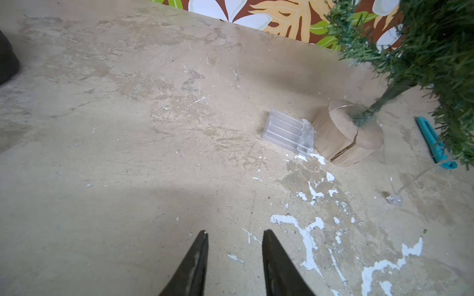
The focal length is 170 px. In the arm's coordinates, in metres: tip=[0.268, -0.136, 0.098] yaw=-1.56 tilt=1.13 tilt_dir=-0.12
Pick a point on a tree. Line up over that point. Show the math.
Tree: pixel (432, 62)
Going straight down, the gripper lands at: (213, 256)
Gap right in the image ≈ 0.181 m
Gap up in the image ≈ 0.140 m
Image right, in the arm's axes = (cos(yaw), sin(yaw)) = (cos(-1.56), sin(-1.56)) = (0.011, -1.000)
Image up, in the arm's axes = (-sin(yaw), cos(yaw)) = (1.000, 0.011)
Move = gap right × image right + gap up × image up = 0.181 × (0.011, -1.000) + 0.140 × (1.000, 0.011) = (0.142, -0.179) m
Goal = tip + move = (0.268, -0.136) + (0.142, -0.179) = (0.410, -0.315) m
Distance to move = √(0.142² + (-0.179)²) = 0.228 m
Lined up to begin with (within 0.02 m)? 0.228 ≥ 0.02, so no
